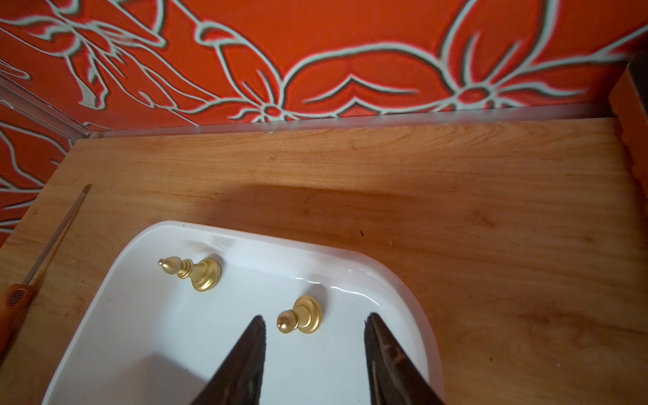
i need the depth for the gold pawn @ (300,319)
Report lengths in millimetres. Roughly 171 mm
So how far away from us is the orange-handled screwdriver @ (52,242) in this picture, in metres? Roughly 0.355 m
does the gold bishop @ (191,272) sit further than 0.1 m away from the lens Yep
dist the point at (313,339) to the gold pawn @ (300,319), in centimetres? Roughly 2.1 cm
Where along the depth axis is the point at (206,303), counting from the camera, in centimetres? Roughly 22.0 cm
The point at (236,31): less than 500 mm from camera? Yep
